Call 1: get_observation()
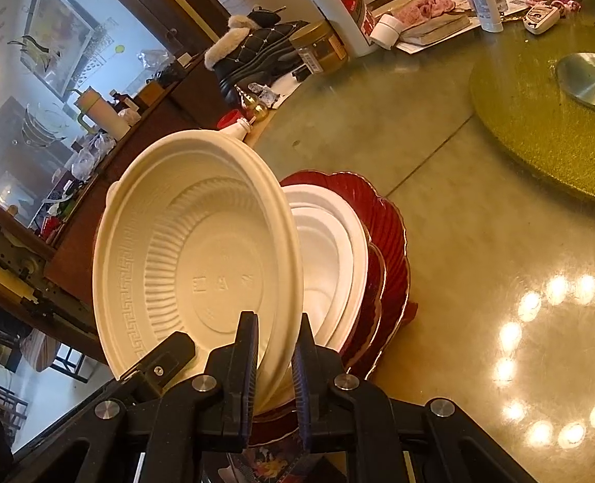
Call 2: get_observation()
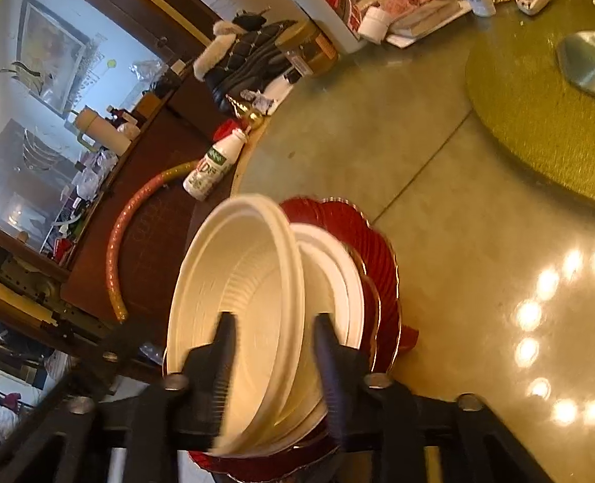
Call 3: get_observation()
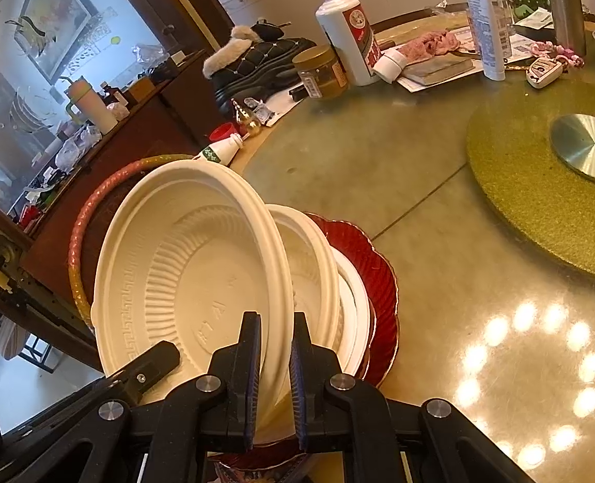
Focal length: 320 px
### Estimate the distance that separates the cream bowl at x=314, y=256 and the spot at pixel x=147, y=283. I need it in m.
0.108 m

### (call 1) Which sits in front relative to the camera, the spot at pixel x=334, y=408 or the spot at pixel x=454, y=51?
the spot at pixel x=334, y=408

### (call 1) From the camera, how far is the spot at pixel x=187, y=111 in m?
1.262 m

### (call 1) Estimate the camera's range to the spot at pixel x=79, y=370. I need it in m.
1.852 m

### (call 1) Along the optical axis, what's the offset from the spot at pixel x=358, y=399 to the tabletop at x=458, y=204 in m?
0.170 m

